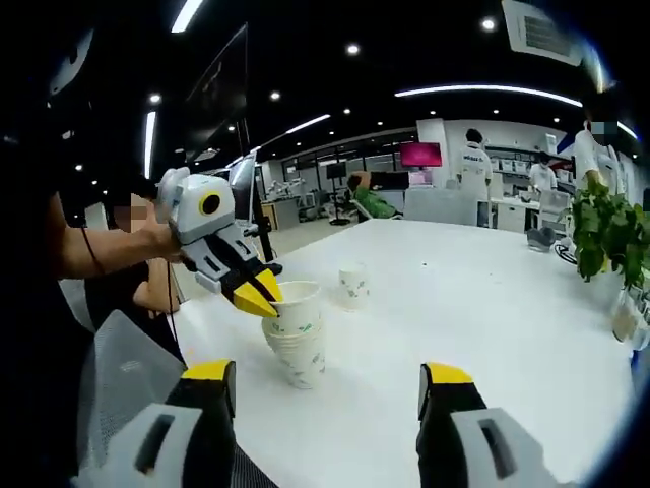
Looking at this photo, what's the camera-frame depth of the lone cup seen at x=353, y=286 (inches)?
16.0in
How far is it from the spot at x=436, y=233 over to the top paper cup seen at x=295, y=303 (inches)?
34.4in
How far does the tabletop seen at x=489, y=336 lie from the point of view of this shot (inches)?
10.7in
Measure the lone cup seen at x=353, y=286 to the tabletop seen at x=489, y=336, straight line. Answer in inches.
10.9in
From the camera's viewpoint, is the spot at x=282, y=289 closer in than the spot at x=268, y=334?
no
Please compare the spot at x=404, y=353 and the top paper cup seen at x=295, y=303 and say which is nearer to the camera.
the top paper cup seen at x=295, y=303
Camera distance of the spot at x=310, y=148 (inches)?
208.2in
